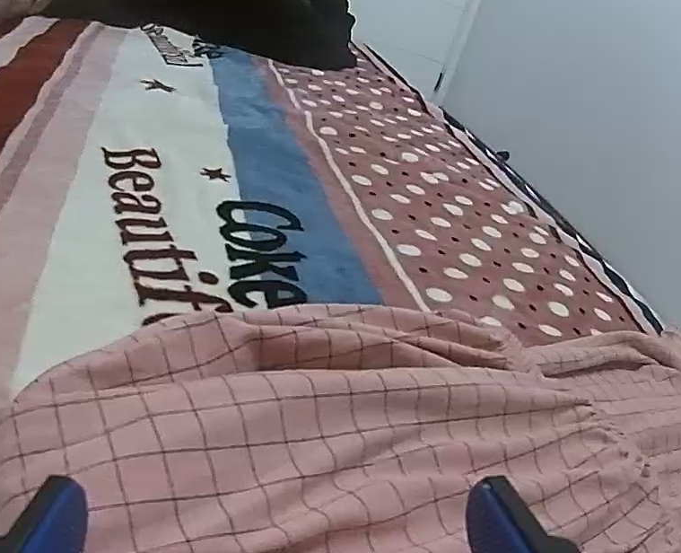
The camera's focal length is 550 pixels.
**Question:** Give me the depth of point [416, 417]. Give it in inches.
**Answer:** Estimated at 9.2 in.

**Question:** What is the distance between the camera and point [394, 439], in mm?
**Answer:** It's roughly 221 mm from the lens.

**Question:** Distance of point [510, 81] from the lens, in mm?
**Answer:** 2463 mm from the camera.

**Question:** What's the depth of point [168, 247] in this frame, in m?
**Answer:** Close to 0.357 m.

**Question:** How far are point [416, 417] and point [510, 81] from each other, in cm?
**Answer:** Approximately 257.6 cm.

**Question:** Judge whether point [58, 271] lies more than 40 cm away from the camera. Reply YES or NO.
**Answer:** NO

